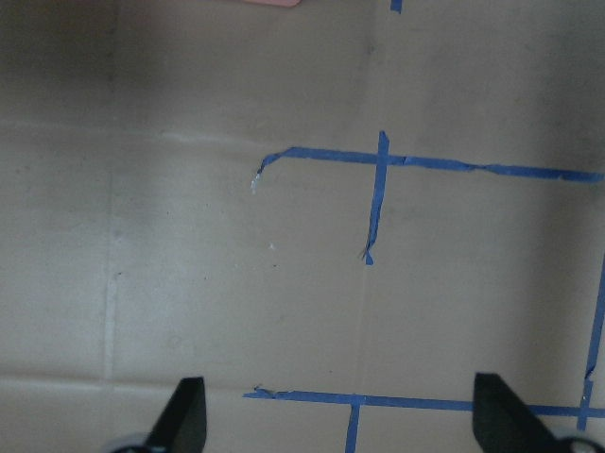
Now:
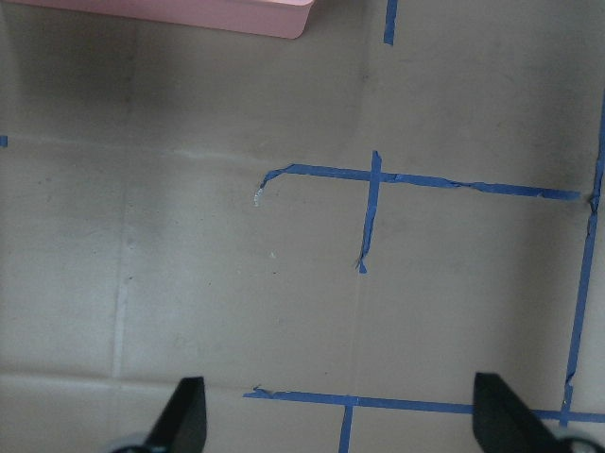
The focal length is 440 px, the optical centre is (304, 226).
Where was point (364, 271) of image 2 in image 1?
[371, 262]
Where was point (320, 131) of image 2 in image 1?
[322, 110]
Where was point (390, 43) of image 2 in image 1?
[398, 10]
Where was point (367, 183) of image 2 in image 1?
[373, 167]
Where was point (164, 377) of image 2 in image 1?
[158, 378]
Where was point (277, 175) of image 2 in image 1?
[276, 159]
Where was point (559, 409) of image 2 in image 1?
[578, 405]
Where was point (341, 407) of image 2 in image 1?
[348, 406]
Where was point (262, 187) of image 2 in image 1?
[259, 172]
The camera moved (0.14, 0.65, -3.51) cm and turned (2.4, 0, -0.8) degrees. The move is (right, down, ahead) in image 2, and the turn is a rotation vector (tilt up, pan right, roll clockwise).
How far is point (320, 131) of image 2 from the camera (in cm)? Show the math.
Match in image 1: (322, 110)
Lens distortion: small
Without the rotation = (322, 110) rotated by (-2.4, 0, 0.8) degrees = (323, 130)
Shift in x = 323 - 320 = 3 px, too small to triangulate
Depth ≈ 45.1 cm
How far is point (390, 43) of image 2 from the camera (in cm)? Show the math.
Match in image 1: (398, 10)
Lens distortion: small
Without the rotation = (398, 10) rotated by (-2.4, 0, 0.8) degrees = (399, 34)
Shift in x = 399 - 390 = 9 px, too small to triangulate
Depth ≈ 44.8 cm
